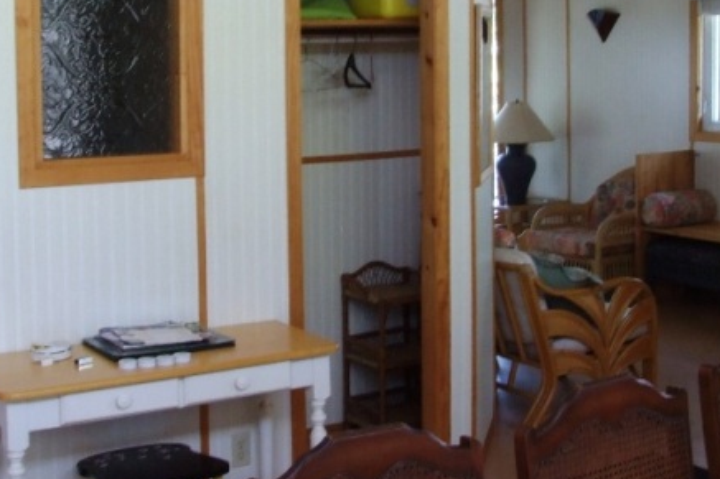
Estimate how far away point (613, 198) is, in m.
7.969
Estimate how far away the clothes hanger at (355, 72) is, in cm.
504.7
